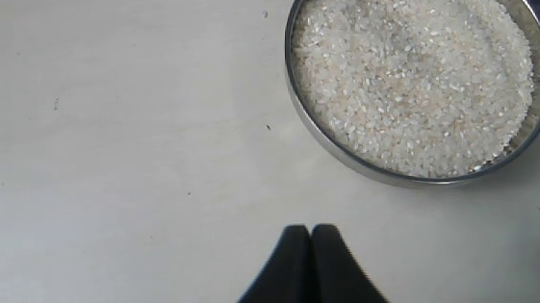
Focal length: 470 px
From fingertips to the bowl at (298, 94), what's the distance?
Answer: The separation between the fingertips and the bowl at (298, 94) measures 11.7 centimetres.
